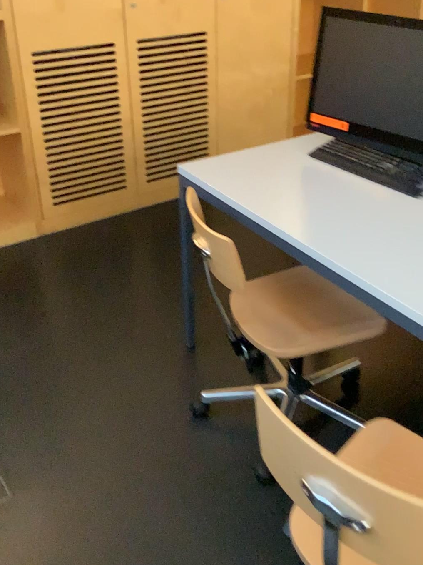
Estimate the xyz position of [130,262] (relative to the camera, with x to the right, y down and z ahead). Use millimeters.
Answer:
(-374, -92, 3082)

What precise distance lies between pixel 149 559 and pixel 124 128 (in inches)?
87.6

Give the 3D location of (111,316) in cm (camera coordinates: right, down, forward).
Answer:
(-40, 13, 271)

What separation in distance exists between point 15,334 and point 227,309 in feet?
3.35

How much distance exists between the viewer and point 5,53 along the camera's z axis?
291cm

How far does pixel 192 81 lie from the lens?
3512mm

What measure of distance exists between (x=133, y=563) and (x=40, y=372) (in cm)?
88

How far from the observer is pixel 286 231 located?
1.75 metres

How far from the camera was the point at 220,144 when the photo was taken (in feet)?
12.4

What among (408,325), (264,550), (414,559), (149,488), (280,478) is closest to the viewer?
(414,559)

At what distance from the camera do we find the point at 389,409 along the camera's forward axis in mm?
2215

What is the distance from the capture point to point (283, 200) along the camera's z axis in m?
1.89

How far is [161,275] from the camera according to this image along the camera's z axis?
298 cm

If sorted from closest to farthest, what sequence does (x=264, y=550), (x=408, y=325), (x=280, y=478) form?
(x=280, y=478) < (x=408, y=325) < (x=264, y=550)

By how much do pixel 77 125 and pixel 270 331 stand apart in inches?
72.5

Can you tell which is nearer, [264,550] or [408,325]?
[408,325]

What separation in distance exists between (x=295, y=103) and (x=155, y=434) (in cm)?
276

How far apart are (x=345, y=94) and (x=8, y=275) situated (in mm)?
1725

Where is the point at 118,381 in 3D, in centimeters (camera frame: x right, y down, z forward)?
(-33, 34, 236)

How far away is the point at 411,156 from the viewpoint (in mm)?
2067

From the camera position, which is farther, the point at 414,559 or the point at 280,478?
the point at 280,478

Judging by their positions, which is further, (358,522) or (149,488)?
(149,488)

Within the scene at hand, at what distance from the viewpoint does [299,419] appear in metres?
1.92
